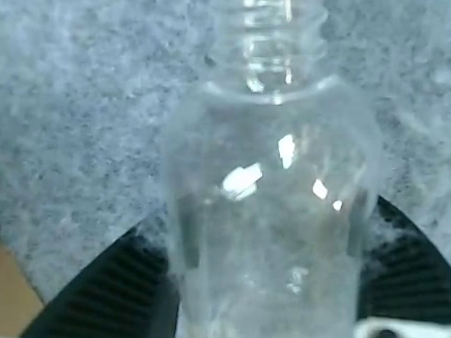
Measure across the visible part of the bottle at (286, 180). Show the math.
Physical span ~ 5.3 cm
Edge pixels: (165, 180), (376, 180)
Span in the image = 376 - 165 = 211 px
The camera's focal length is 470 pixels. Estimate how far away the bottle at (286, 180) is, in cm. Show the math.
Distance from the camera = focal length * physical span / span in the image = 470 * 5.3 / 211 = 11.8 cm
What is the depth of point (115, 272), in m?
0.101
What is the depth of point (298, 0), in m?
0.091
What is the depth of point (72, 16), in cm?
9.3
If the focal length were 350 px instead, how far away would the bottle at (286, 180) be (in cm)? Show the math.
Distance from the camera = focal length * physical span / span in the image = 350 * 5.3 / 211 = 8.8 cm
